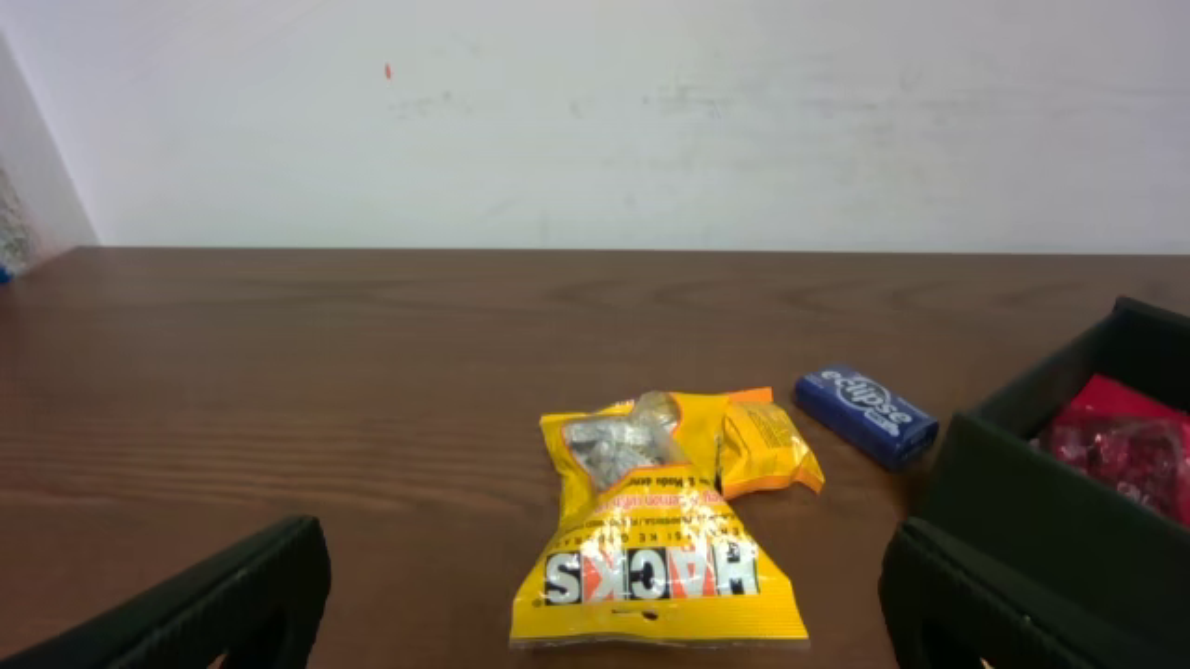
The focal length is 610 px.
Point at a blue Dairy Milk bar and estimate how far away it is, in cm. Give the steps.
Location: (845, 400)
Edge pixels: (807, 374), (921, 450)
Apparent span = sqrt((921 - 807)^2 + (450 - 374)^2) = 137 px
Real span ≈ 7.8 cm
Distance = focal length * real span / apparent span = 610 * 7.8 / 137 = 34.7 cm
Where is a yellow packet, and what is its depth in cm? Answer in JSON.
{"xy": [655, 573], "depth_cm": 24.4}
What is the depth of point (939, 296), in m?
0.528
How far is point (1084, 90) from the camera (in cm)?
52.9
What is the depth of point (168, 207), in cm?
61.0
